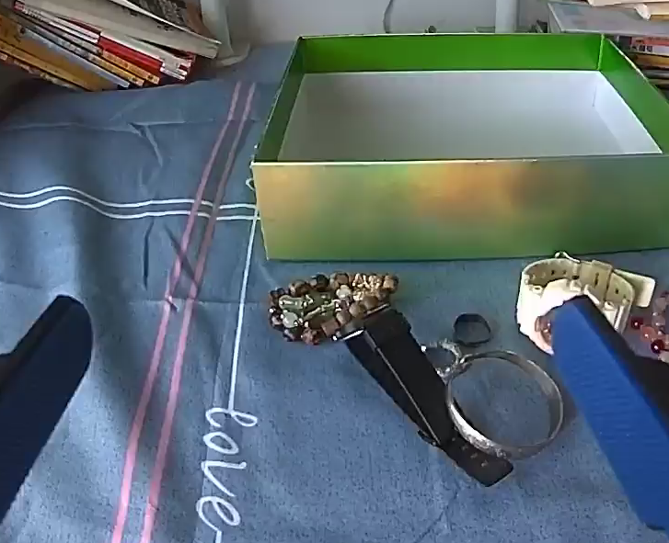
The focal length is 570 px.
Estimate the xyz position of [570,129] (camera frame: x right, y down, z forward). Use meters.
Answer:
(0.206, -0.115, 0.450)

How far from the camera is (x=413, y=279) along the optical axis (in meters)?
0.34

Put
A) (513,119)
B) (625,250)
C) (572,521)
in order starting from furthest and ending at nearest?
(513,119), (625,250), (572,521)

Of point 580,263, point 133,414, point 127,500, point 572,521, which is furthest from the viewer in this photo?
point 580,263

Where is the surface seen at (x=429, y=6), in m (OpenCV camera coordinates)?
(0.124, -0.333, 0.659)

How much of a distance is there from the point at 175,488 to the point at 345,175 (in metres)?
0.19

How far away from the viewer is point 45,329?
0.304 ft

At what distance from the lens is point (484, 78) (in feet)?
1.52

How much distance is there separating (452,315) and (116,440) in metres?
0.19

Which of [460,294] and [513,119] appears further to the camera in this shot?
[513,119]

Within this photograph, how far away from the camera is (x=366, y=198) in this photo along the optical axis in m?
0.32

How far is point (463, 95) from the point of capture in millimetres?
473

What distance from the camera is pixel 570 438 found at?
0.819ft

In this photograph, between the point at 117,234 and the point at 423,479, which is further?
the point at 117,234

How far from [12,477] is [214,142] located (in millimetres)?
424

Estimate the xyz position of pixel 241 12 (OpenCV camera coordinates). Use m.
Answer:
(-0.120, -0.329, 0.663)

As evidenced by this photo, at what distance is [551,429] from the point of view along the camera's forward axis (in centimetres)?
25.5

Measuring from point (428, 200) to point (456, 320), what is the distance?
0.07 m

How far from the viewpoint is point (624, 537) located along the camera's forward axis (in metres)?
0.21

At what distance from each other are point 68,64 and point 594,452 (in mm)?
600

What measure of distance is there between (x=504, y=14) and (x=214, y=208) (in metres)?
0.43

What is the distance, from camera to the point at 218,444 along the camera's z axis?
10.41 inches
